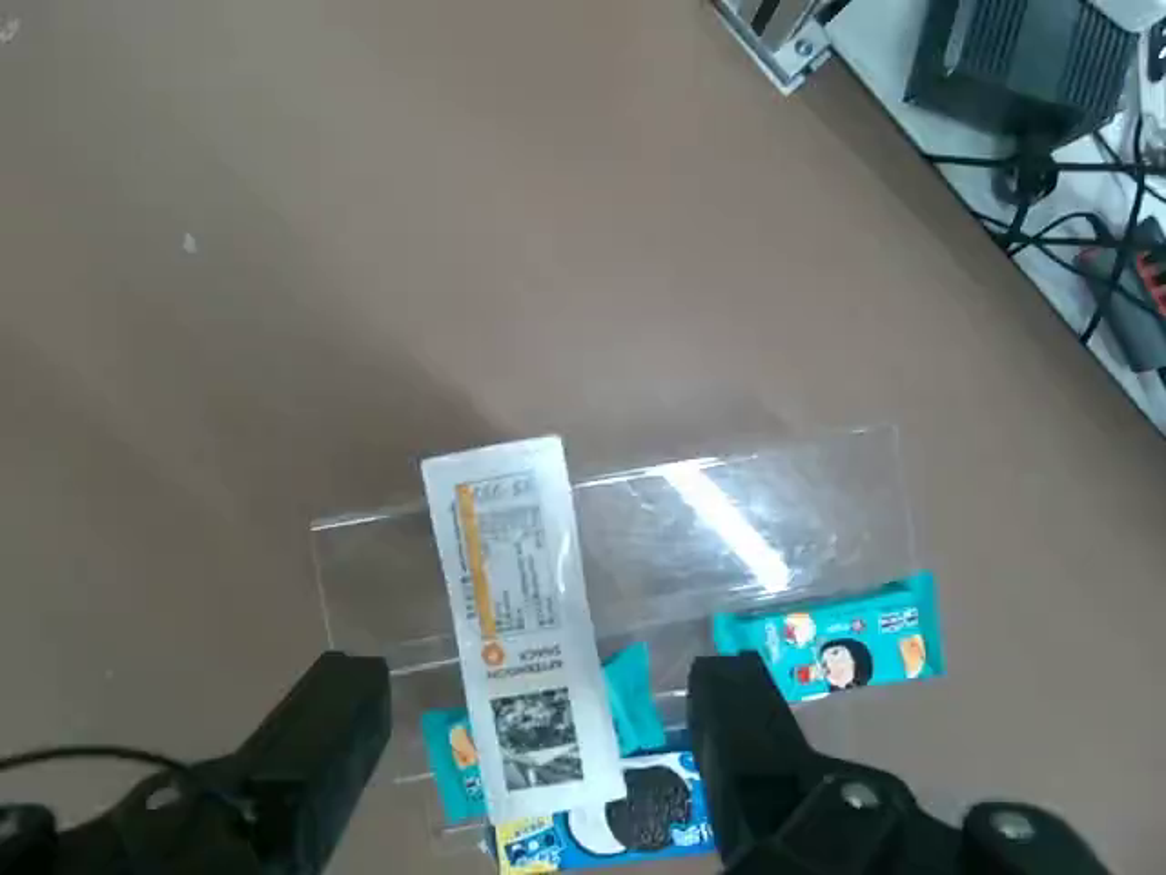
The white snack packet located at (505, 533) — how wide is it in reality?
Maybe 0.033 meters.

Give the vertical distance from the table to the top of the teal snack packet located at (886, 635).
Its top is 0.129 meters up.

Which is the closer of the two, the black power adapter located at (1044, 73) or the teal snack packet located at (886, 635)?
The teal snack packet, it seems.

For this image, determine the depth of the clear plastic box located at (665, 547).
About 0.344 meters.

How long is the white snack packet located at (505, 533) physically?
That's around 0.093 meters.

